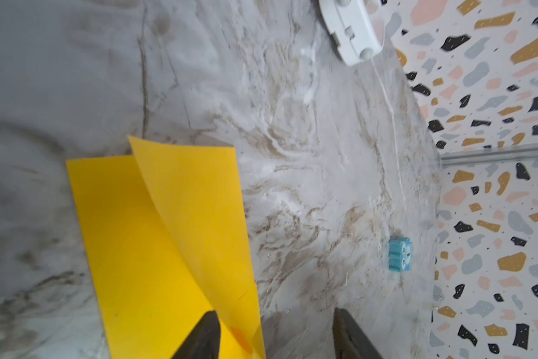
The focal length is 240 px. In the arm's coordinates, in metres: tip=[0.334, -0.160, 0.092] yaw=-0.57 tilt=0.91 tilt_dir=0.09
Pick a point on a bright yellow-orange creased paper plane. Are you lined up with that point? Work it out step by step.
Bright yellow-orange creased paper plane: at (148, 290)
Where the gripper would land if lowered vertically: (194, 286)
Error right in the image ≈ -0.022 m
Error up in the image ≈ 0.001 m
Image right, in the arm's axes = (cos(yaw), sin(yaw)) = (cos(-0.57), sin(-0.57)) = (0.842, -0.540)
Image up, in the arm's axes = (-sin(yaw), cos(yaw)) = (0.540, 0.842)
Move = error right × image right + error up × image up = -0.022 × (0.842, -0.540) + 0.001 × (0.540, 0.842) = (-0.018, 0.013) m
Goal = tip + move = (0.334, -0.160) + (-0.018, 0.013) = (0.316, -0.147) m
Length of the move = √((-0.018)² + 0.013²) = 0.022 m
Lined up (within 0.02 m)? 0.022 ≥ 0.02, so no
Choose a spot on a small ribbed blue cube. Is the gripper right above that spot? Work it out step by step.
Small ribbed blue cube: at (400, 245)
Where the gripper would land if lowered vertically: (194, 286)
Error right in the image ≈ 0.360 m
Error up in the image ≈ -0.023 m, after correcting for the viewing angle (in raw pixels, the point is above the landing spot)
Image right, in the arm's axes = (cos(yaw), sin(yaw)) = (cos(-0.57), sin(-0.57)) = (0.842, -0.540)
Image up, in the arm's axes = (-sin(yaw), cos(yaw)) = (0.540, 0.842)
Move = error right × image right + error up × image up = 0.360 × (0.842, -0.540) + (-0.023) × (0.540, 0.842) = (0.291, -0.214) m
Goal = tip + move = (0.334, -0.160) + (0.291, -0.214) = (0.625, -0.374) m
Length of the move = √(0.291² + (-0.214)²) = 0.361 m
Lined up (within 0.02 m)? 0.361 ≥ 0.02, so no
